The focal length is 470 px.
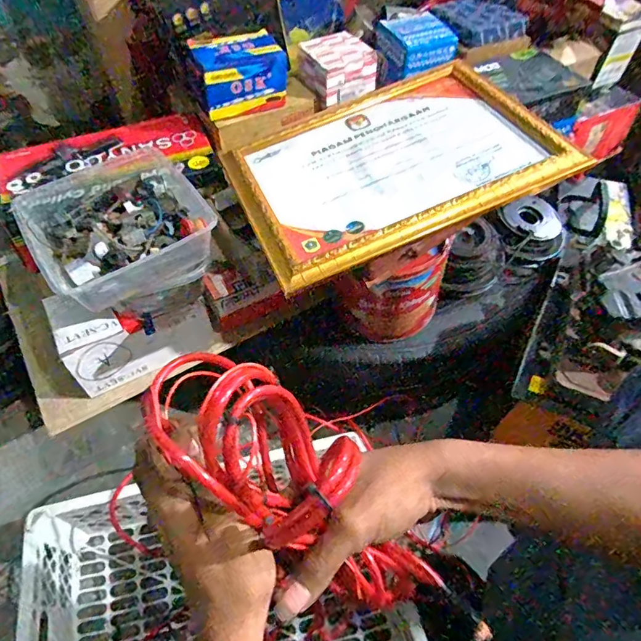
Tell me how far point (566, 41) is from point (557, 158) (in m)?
0.411

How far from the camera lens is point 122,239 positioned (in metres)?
0.498

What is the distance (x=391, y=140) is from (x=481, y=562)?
451mm

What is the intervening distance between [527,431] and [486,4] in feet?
2.062

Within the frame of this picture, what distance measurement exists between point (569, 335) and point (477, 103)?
0.302 meters

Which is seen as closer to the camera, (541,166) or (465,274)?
(541,166)

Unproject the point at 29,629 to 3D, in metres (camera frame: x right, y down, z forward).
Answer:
(-0.328, 0.348, 0.528)

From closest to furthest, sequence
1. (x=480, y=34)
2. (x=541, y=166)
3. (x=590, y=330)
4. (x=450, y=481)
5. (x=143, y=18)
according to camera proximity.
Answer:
(x=450, y=481) → (x=541, y=166) → (x=590, y=330) → (x=143, y=18) → (x=480, y=34)

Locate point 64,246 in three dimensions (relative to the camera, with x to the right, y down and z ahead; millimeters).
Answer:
(-263, -76, 481)

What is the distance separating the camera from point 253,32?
2.012 ft

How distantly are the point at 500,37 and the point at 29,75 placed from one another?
2.379 ft

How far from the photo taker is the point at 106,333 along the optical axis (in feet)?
1.794

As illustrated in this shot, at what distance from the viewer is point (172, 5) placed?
0.571 m

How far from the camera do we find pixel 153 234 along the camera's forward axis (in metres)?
0.504

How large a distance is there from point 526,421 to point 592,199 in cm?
46.1

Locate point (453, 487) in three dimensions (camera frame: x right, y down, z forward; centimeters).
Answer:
(9.0, 11.3, 31.8)

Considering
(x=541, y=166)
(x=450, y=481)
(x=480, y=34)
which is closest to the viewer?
(x=450, y=481)

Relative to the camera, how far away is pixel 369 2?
2.527 feet

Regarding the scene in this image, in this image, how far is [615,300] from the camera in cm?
52.5

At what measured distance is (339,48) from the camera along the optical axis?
0.661 m

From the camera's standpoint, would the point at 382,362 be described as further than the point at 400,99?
Yes

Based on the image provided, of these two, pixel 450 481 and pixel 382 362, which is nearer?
pixel 450 481

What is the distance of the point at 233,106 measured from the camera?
61.6cm
